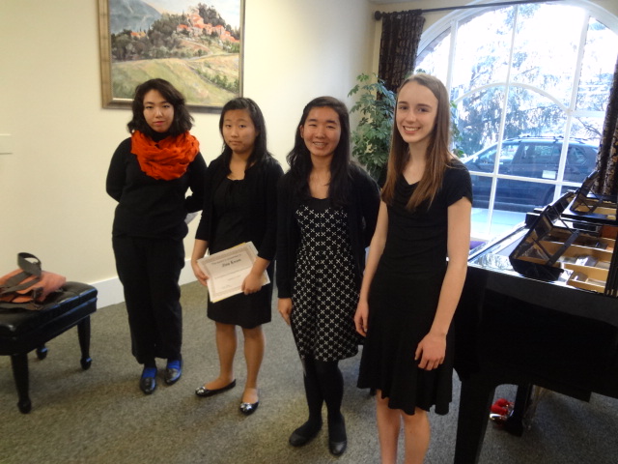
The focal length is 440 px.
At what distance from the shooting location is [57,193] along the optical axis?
2629mm

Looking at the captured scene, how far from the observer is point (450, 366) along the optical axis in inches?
49.6

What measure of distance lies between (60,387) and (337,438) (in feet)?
4.34

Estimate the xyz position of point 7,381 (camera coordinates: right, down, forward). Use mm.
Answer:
(-1421, 703, 2092)

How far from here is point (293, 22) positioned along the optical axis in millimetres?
3908

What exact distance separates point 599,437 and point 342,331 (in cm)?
130

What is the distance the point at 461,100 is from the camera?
15.6 ft

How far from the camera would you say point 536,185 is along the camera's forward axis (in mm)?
4523

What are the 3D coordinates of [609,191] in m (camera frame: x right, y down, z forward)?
(2.56, -0.34, 3.78)

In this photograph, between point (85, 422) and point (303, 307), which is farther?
point (85, 422)

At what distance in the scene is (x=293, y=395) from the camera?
208 centimetres

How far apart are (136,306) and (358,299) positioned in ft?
3.54

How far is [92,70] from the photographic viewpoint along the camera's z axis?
264 centimetres

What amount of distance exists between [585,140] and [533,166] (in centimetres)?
50

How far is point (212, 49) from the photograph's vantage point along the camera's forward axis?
3.29m

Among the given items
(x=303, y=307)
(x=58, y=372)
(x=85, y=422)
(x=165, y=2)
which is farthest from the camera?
(x=165, y=2)

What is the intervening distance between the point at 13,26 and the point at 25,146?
1.99ft

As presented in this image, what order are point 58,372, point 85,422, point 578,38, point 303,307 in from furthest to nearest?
point 578,38
point 58,372
point 85,422
point 303,307

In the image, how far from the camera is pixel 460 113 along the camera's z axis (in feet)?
15.9

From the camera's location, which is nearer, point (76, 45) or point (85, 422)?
point (85, 422)

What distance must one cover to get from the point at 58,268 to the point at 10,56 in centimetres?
121

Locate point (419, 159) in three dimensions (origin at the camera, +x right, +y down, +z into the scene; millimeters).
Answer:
(308, -203, 1238)
